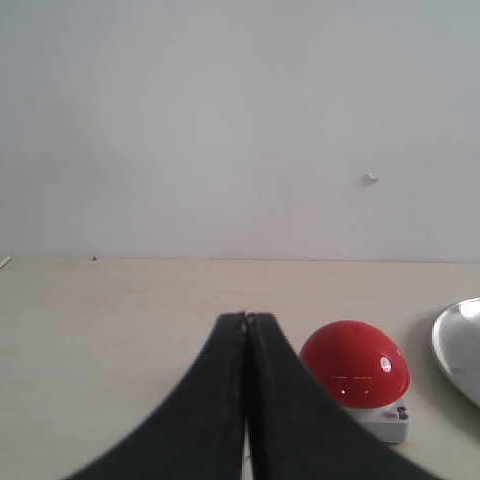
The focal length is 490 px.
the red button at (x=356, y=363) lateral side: right
